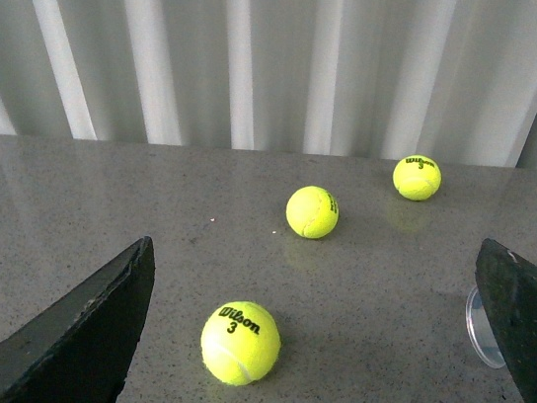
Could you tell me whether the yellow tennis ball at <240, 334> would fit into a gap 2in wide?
No.

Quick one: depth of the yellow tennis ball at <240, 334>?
The distance from the camera to the yellow tennis ball at <240, 334> is 326mm.

